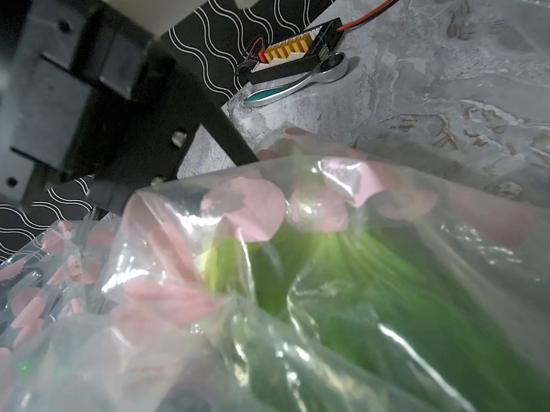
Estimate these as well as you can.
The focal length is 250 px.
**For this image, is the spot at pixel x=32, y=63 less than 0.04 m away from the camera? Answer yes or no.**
no

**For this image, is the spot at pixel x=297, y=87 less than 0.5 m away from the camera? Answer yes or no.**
yes

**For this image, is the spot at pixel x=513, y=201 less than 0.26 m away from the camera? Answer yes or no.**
yes

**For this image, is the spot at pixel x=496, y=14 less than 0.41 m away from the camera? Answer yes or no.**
yes

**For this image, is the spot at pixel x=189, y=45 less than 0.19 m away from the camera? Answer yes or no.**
no

